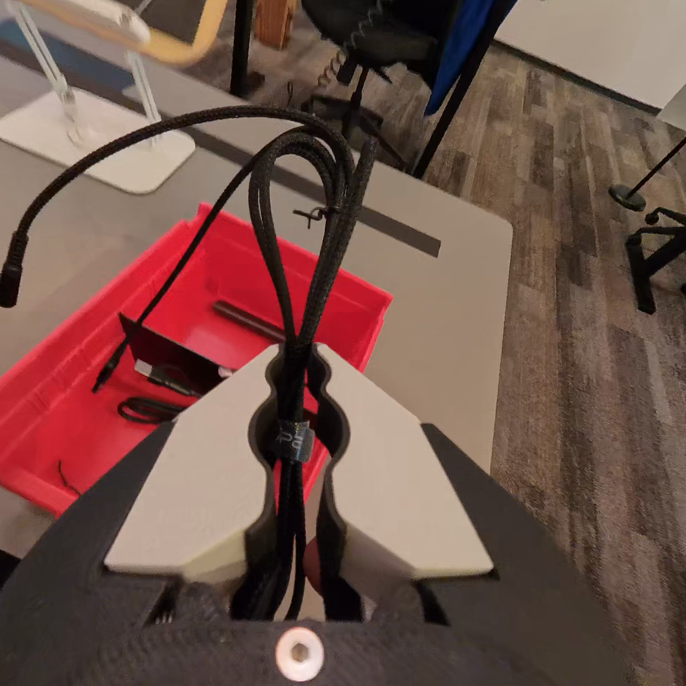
farther item, point (501,46) vs point (642,348) - point (501,46)
farther item, the angled plug near (1,275) vs the straight plug near (107,371) - the straight plug
farther item, the red bin near (185,323) vs point (5,437) - the red bin near (185,323)
farther item, point (670,270) vs point (333,378) - point (670,270)
farther item, point (234,432) vs point (586,167) - point (586,167)
dist the red bin near (185,323) to the straight plug near (107,371) - 12.3 centimeters
line length point (234,432) to the angled plug near (1,275) - 25.3 centimeters
